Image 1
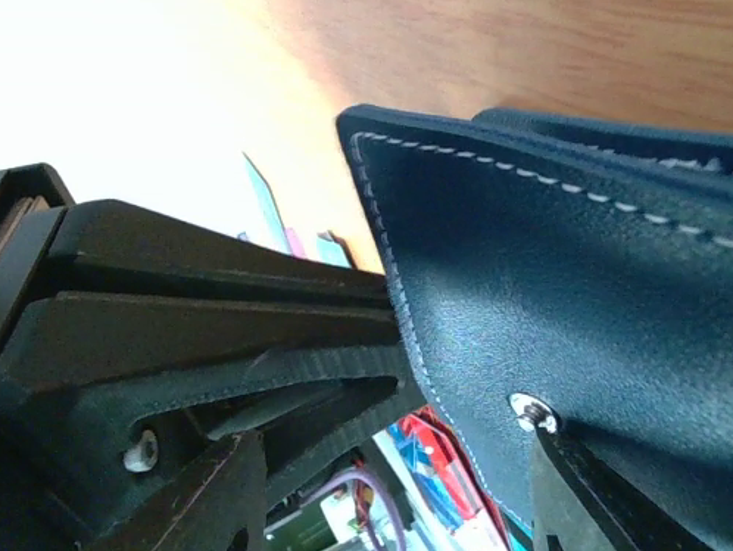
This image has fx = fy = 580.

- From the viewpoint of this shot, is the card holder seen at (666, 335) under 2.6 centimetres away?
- nope
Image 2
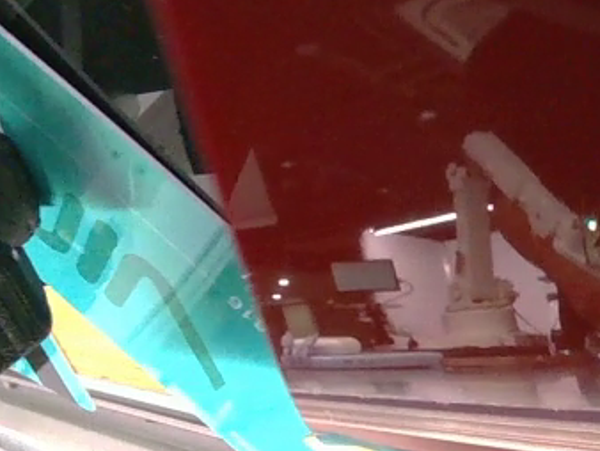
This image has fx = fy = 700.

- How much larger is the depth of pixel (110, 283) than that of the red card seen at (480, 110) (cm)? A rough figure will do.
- 6 centimetres
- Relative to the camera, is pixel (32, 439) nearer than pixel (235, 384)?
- nope
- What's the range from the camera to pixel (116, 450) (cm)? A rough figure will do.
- 19 centimetres
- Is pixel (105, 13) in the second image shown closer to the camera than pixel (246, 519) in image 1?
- yep
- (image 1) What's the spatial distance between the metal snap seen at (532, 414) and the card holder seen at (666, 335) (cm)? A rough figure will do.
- 4 centimetres
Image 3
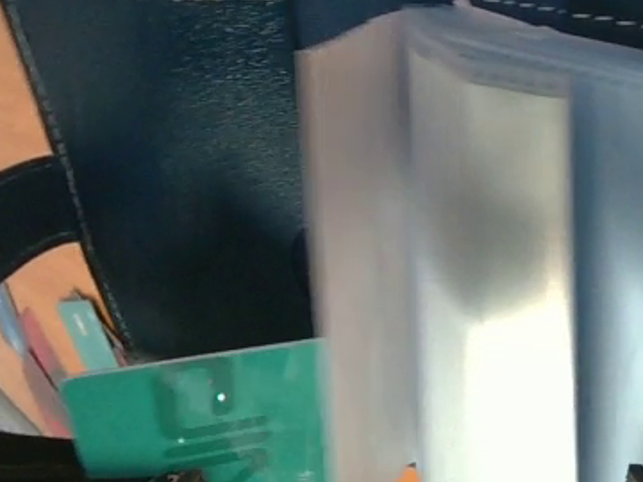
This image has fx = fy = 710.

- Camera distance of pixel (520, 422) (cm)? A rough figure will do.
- 10 centimetres
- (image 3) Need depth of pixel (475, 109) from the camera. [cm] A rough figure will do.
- 8 centimetres
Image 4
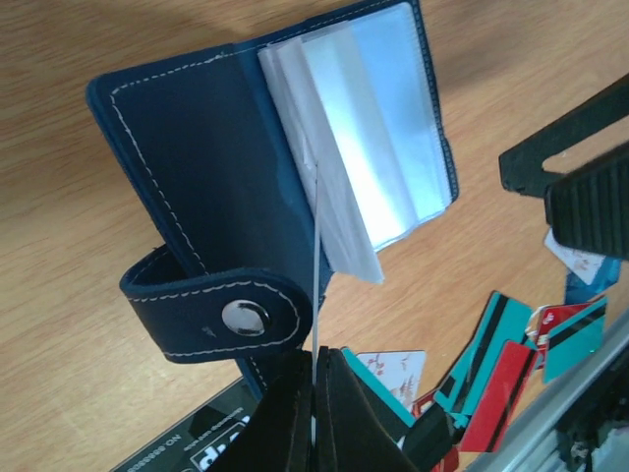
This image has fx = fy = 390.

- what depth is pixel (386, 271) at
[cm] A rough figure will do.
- 20 centimetres
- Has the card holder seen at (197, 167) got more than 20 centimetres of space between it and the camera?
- nope
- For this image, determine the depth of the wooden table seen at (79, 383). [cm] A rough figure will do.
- 14 centimetres
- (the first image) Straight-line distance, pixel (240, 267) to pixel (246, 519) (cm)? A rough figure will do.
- 5 centimetres
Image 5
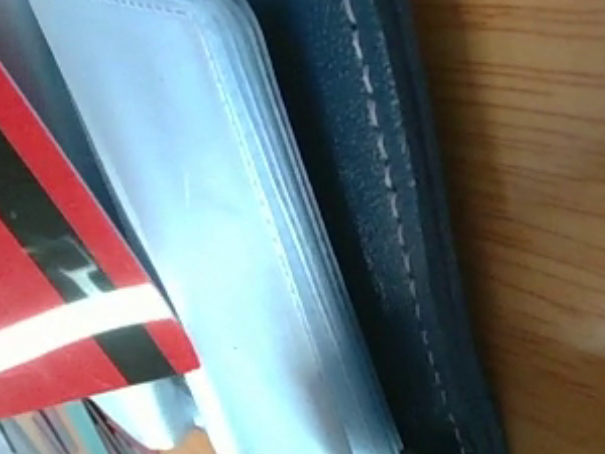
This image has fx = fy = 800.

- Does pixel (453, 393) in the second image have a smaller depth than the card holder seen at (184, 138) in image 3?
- yep
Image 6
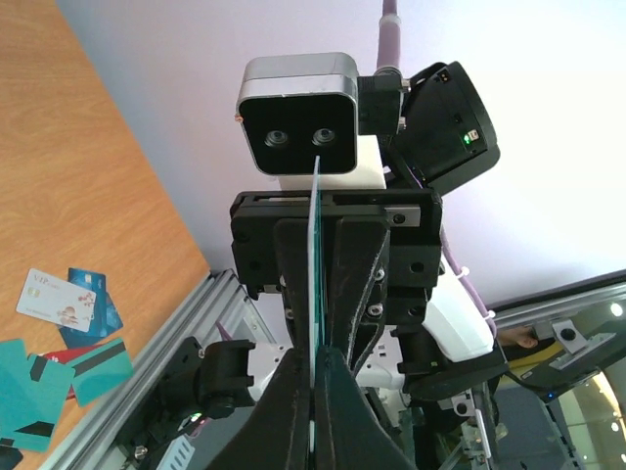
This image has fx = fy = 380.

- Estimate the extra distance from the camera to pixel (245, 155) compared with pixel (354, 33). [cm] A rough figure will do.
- 10 centimetres
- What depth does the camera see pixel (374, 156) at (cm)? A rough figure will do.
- 17 centimetres
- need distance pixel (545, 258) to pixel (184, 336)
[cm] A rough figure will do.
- 66 centimetres
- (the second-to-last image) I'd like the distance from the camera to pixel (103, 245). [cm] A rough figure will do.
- 13 centimetres
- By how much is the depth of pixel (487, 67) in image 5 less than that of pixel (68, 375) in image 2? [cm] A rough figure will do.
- 9 centimetres
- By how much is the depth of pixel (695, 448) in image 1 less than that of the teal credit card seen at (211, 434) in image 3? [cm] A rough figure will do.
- 6 centimetres
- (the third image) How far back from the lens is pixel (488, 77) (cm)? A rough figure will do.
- 8 centimetres
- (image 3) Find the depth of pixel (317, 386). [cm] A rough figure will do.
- 12 centimetres
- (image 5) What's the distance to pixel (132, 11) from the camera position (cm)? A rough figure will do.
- 8 centimetres
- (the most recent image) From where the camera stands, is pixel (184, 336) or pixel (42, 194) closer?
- pixel (42, 194)
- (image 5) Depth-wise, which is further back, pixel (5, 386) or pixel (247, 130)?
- pixel (5, 386)
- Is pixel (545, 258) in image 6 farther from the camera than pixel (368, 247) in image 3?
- yep
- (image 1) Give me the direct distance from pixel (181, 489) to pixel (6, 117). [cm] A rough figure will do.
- 61 centimetres
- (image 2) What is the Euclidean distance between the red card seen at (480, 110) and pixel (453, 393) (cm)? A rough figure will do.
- 3 centimetres
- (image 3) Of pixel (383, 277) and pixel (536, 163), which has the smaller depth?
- pixel (536, 163)
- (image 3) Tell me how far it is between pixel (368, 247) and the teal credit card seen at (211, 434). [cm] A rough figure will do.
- 5 centimetres
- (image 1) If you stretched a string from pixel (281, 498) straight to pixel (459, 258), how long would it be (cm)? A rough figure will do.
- 7 centimetres
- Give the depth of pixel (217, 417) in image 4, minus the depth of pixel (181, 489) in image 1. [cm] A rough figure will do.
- 10 centimetres
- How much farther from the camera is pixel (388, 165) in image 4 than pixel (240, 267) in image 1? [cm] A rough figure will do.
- 5 centimetres
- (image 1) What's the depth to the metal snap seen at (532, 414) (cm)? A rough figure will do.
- 9 centimetres
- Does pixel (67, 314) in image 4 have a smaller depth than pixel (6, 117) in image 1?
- yep
